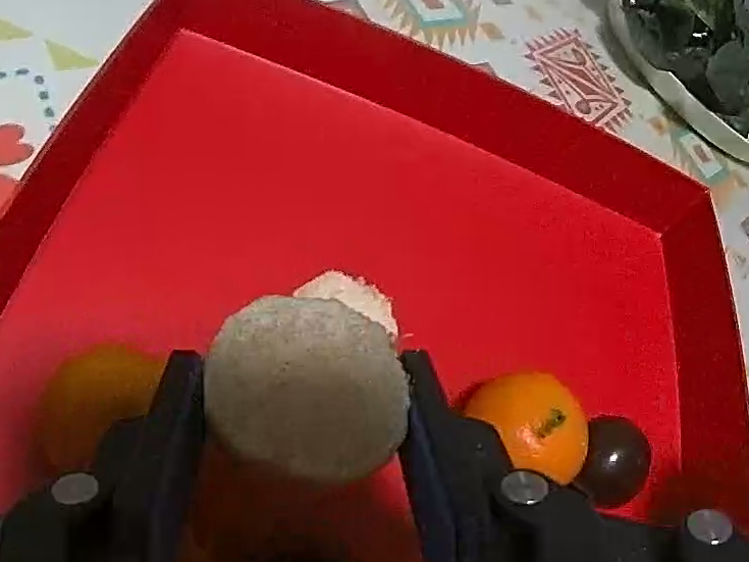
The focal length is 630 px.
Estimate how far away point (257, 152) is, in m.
0.211
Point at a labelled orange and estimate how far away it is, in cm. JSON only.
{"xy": [532, 425], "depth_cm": 14.5}
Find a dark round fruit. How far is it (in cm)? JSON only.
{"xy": [617, 461], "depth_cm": 15.3}
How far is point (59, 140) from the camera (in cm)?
15.6
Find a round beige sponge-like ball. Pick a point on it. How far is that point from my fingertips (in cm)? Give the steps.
Where the fingertips would meet: pixel (300, 368), depth ~ 13.1 cm
Round beige sponge-like ball: pixel (304, 398), depth ~ 9.6 cm
Forward = object depth - fingertip depth = 9.6 - 13.1 = -3.5 cm
Right of the fingertips ~ 0.1 cm
Down from the fingertips ~ -0.4 cm
Total distance = sqrt(forward**2 + right**2 + down**2) = sqrt((-3.5)**2 + 0.1**2 + (-0.4)**2) = 3.5 cm
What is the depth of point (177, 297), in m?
0.171
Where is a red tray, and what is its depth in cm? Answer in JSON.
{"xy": [704, 320], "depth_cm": 20.4}
